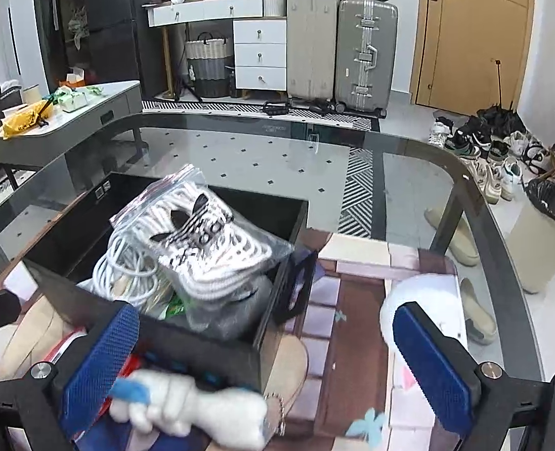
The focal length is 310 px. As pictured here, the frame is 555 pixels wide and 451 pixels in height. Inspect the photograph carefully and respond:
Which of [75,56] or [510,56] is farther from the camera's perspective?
[75,56]

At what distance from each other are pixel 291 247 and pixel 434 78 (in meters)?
2.383

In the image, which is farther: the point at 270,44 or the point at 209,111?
the point at 209,111

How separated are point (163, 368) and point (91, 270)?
4.22 inches

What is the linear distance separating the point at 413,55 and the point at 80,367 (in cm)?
245.9

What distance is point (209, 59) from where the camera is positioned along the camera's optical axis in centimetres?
187.9

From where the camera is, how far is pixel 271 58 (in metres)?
1.756

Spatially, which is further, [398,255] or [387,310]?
[398,255]

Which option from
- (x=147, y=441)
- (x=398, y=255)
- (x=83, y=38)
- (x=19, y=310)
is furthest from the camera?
(x=83, y=38)

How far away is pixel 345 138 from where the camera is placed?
0.518 m

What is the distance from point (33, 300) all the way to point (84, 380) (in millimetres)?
236

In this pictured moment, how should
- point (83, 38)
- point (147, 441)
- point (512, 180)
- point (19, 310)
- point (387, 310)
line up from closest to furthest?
point (19, 310)
point (147, 441)
point (387, 310)
point (512, 180)
point (83, 38)

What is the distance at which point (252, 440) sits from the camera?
14.4 cm

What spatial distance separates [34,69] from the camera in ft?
6.862

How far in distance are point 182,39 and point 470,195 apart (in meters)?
2.458

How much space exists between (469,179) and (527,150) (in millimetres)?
1639

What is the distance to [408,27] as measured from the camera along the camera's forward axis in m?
1.754

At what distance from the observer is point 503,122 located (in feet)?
5.330

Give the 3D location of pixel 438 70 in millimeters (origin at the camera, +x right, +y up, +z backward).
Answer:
(1213, 1139, -1878)

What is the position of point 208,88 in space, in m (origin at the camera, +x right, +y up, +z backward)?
(-0.490, 0.975, -2.031)

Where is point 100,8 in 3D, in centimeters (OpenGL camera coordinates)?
(-132.8, 164.8, -164.0)

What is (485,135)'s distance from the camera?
1.503 metres

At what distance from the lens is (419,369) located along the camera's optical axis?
0.281ft
